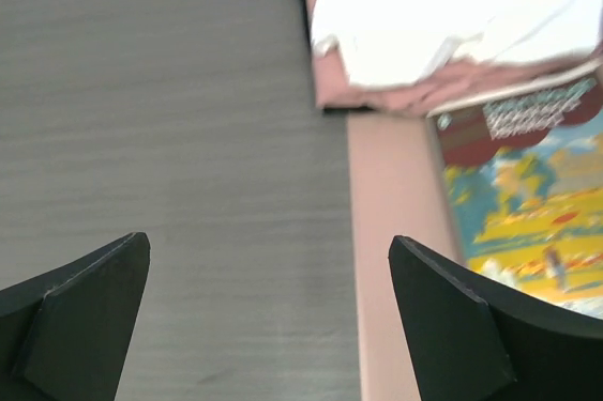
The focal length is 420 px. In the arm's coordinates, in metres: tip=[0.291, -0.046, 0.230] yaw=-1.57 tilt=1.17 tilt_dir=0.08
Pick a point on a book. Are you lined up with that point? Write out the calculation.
Book: pixel (526, 152)
Going straight down, the gripper lands at: (317, 289)
Error right in the image ≈ 0.166 m
Error up in the image ≈ 0.098 m
Image right, in the arm's axes = (cos(yaw), sin(yaw)) = (cos(-1.57), sin(-1.57)) = (0.001, -1.000)
Image up, in the arm's axes = (-sin(yaw), cos(yaw)) = (1.000, 0.001)
Move = error right × image right + error up × image up = 0.166 × (0.001, -1.000) + 0.098 × (1.000, 0.001) = (0.098, -0.166) m
Goal = tip + move = (0.291, -0.046) + (0.098, -0.166) = (0.389, -0.212) m
Length of the move = √(0.098² + (-0.166)²) = 0.193 m
Lined up (within 0.02 m)? 0.193 ≥ 0.02, so no
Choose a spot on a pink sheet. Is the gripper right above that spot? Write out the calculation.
Pink sheet: pixel (462, 79)
Going straight down, the gripper lands at: (317, 289)
Error right in the image ≈ 0.124 m
Error up in the image ≈ 0.159 m
Image right, in the arm's axes = (cos(yaw), sin(yaw)) = (cos(-1.57), sin(-1.57)) = (0.001, -1.000)
Image up, in the arm's axes = (-sin(yaw), cos(yaw)) = (1.000, 0.001)
Move = error right × image right + error up × image up = 0.124 × (0.001, -1.000) + 0.159 × (1.000, 0.001) = (0.159, -0.124) m
Goal = tip + move = (0.291, -0.046) + (0.159, -0.124) = (0.450, -0.170) m
Length of the move = √(0.159² + (-0.124)²) = 0.202 m
Lined up (within 0.02 m)? 0.202 ≥ 0.02, so no
